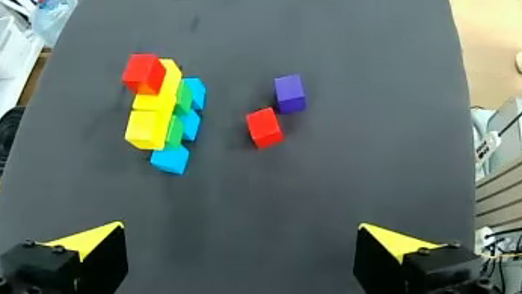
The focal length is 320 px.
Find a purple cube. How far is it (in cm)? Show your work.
Pixel: (290, 91)
Endpoints: (286, 75), (293, 112)
Size in the image = √((293 − 286)² + (112 − 75)²) = 38 px
Real size ≈ 4.3 cm
Depth = focal length × real size / size in the image = 320 × 4.3 / 38 = 36.2 cm
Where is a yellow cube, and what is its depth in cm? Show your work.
Pixel: (145, 131)
Endpoints: (127, 128), (168, 128)
Size in the image = 168 − 127 = 41 px
Real size ≈ 4.1 cm
Depth = focal length × real size / size in the image = 320 × 4.1 / 41 = 32.0 cm
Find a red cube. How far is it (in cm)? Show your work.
Pixel: (263, 121)
Endpoints: (258, 110), (270, 146)
Size in the image = √((270 − 258)² + (146 − 110)²) = 38 px
Real size ≈ 4.1 cm
Depth = focal length × real size / size in the image = 320 × 4.1 / 38 = 34.5 cm
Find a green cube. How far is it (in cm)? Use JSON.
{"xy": [183, 104], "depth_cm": 34.7}
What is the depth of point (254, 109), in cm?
38.1
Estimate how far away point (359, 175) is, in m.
0.32
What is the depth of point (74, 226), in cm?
36.2
